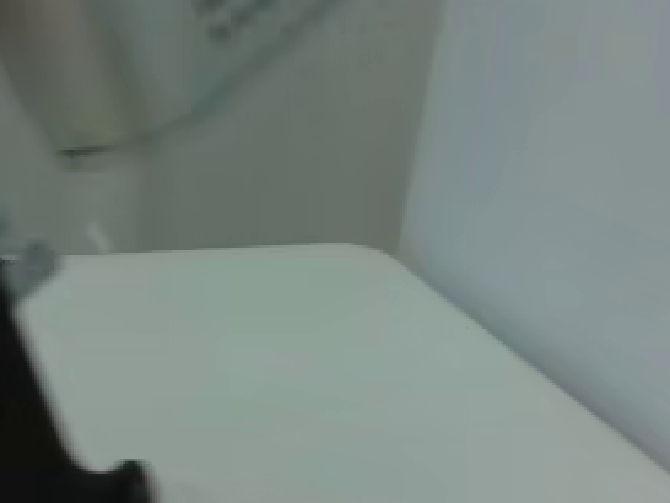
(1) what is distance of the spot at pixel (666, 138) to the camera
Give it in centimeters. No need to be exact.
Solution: I'd estimate 65 cm.
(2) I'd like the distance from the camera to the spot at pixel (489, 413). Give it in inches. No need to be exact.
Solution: I'd estimate 26 in.
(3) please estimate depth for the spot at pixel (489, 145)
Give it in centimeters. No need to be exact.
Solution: 77 cm from the camera.
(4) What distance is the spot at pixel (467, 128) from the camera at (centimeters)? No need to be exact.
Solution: I'd say 79 cm.
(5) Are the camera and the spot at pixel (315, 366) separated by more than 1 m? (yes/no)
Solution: no
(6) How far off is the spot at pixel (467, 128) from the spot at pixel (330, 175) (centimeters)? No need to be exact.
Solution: 39 cm or so.
